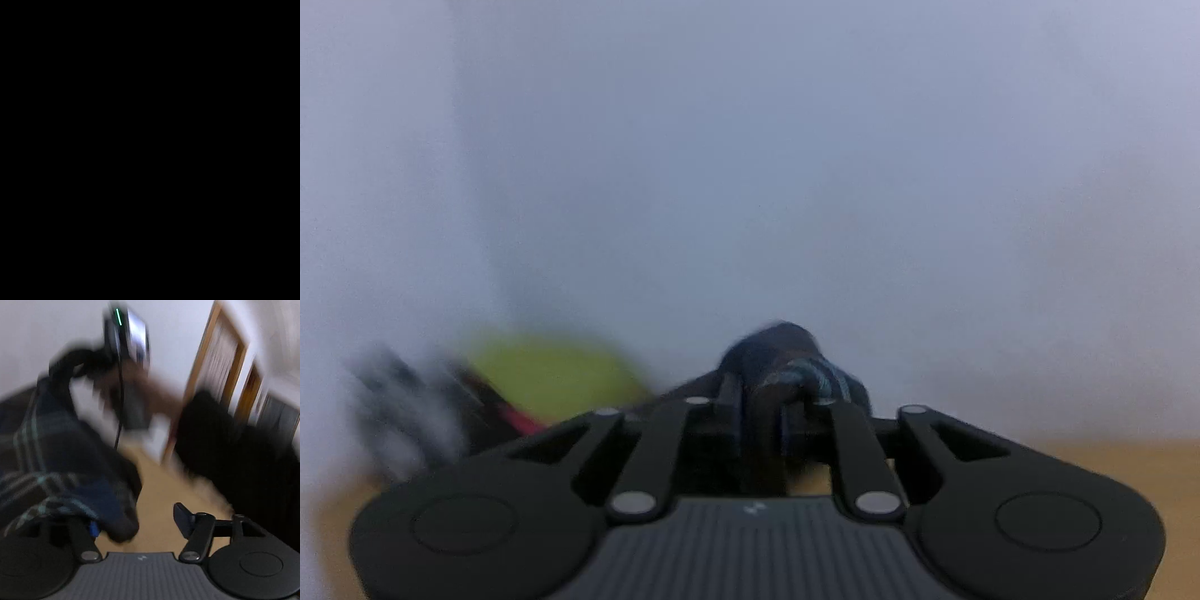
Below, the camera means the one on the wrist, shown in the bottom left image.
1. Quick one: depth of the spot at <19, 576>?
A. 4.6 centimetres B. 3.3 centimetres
B
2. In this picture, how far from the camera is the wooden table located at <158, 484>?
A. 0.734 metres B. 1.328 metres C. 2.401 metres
A
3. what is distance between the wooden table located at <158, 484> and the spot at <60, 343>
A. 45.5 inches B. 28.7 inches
B
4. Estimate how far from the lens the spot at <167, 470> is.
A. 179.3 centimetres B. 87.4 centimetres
B
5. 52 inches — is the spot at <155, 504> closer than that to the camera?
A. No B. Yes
B
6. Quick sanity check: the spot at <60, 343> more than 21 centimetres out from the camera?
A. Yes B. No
A
